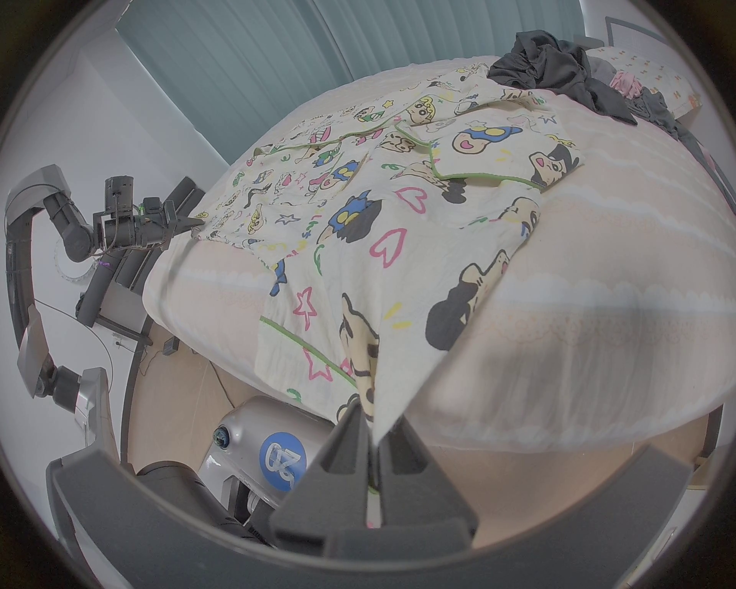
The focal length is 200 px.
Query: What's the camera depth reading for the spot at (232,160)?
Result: 1697 mm
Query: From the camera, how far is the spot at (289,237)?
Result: 165 mm
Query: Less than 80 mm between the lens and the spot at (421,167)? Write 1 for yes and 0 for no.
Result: 0
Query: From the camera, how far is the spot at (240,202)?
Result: 299 mm
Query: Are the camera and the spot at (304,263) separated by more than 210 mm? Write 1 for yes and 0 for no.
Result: 0
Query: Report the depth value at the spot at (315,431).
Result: 284 mm
